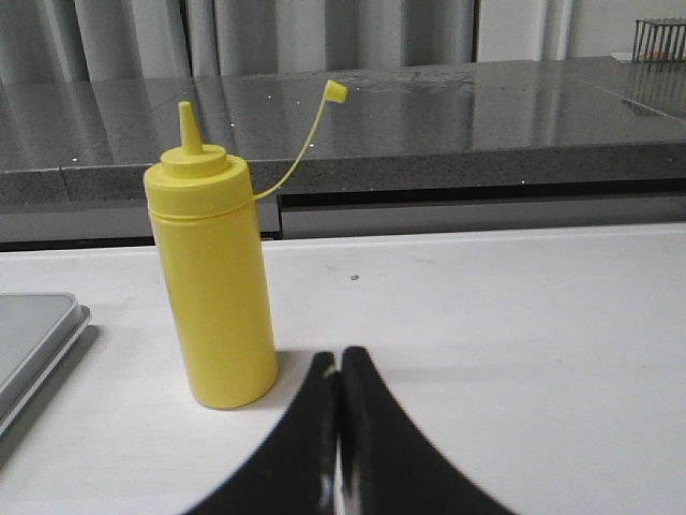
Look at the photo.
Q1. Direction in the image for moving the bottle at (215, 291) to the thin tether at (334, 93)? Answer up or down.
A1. up

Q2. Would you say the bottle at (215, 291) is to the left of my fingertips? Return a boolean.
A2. true

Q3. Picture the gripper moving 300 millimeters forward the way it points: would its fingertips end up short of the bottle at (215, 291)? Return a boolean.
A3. false

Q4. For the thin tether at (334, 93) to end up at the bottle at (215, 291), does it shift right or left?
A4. left

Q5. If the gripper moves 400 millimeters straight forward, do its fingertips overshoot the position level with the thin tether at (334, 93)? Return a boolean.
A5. true

